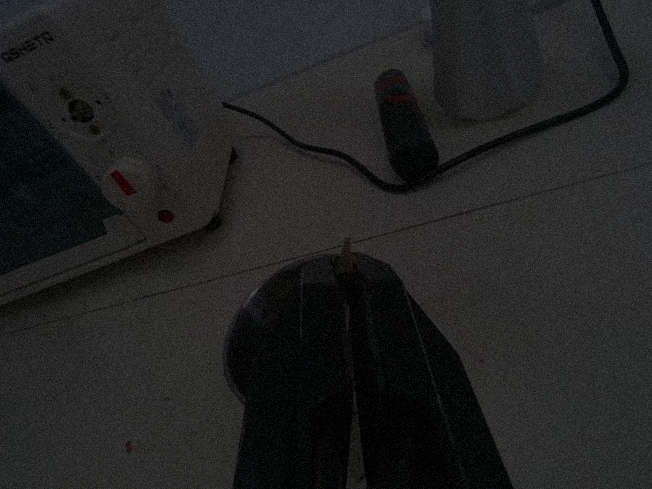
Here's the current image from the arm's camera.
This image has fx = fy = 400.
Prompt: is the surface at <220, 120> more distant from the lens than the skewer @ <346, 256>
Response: yes

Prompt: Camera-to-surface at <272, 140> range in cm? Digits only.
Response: 45.6

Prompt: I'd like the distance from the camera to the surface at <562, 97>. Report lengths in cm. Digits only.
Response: 30.5

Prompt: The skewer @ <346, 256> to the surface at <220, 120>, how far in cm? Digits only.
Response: 35.3

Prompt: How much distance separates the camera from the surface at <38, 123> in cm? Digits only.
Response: 27.9

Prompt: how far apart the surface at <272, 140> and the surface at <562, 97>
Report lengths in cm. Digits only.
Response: 28.2

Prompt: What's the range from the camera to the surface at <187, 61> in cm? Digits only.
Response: 37.3

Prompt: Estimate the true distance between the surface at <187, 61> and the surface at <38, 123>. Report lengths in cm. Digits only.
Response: 14.7

